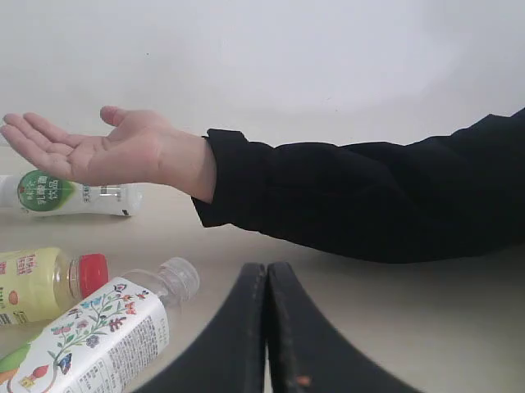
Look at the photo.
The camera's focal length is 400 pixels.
**Does the end effector need a leftward or rightward shift to align with the bottle seen at (x=95, y=351)?**
Left

**up/down in my cam frame to face the bottle seen at (x=95, y=351)**
Down

**From this vantage point, how far off is the bottle seen at (x=95, y=351) (cm)?**
~24.9 cm

